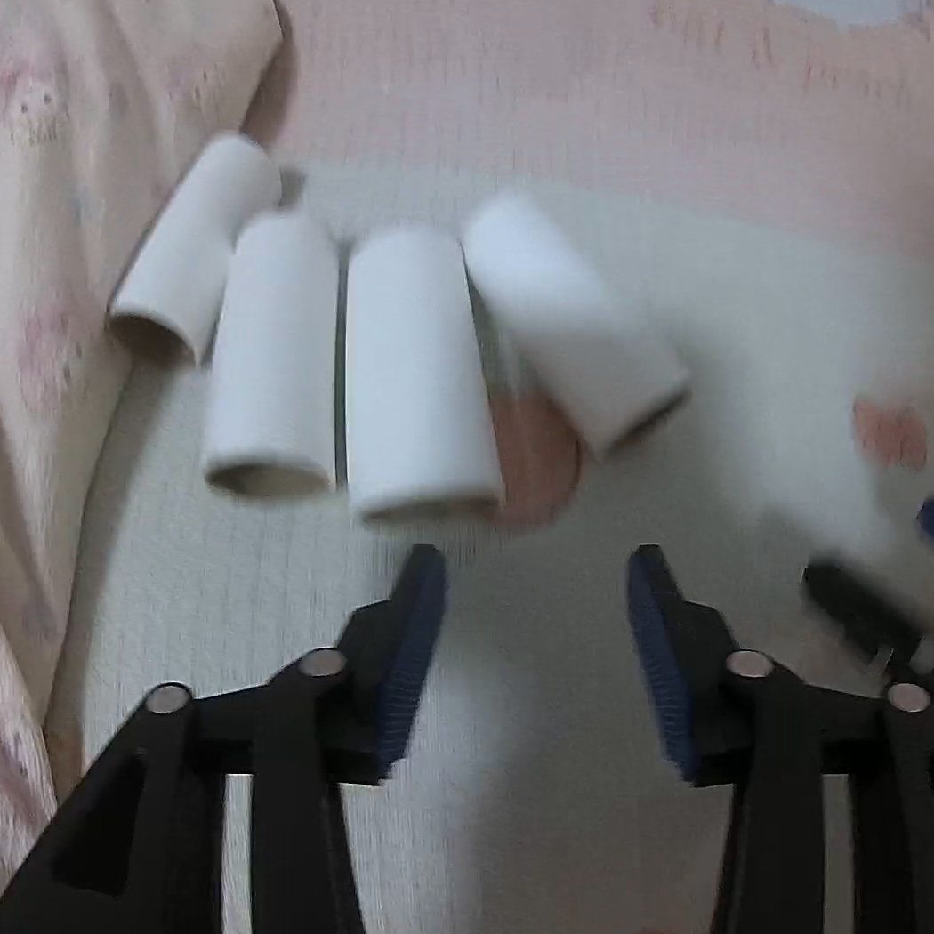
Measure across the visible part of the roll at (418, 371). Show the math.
True span: about 5.0 cm
Endpoints: (346, 379), (481, 365)
Span in the image = sqrt((481 - 346)^2 + (379 - 365)^2) = 136 px
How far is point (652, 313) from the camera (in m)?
0.257
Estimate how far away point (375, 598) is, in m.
0.169
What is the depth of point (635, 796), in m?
0.152
